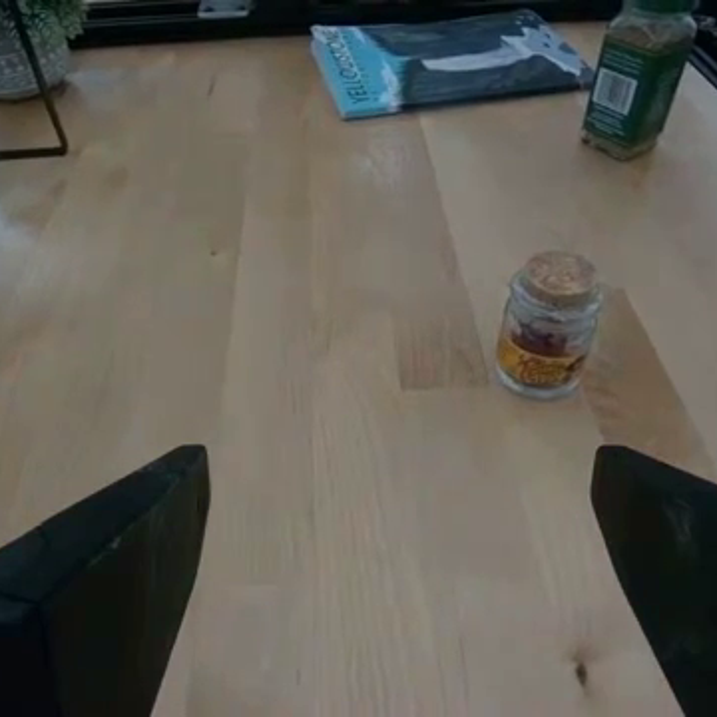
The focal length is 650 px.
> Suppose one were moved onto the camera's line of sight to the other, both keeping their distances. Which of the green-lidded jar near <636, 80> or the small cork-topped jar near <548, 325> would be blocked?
the green-lidded jar
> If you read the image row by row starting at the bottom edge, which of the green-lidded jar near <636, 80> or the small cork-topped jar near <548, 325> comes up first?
the small cork-topped jar
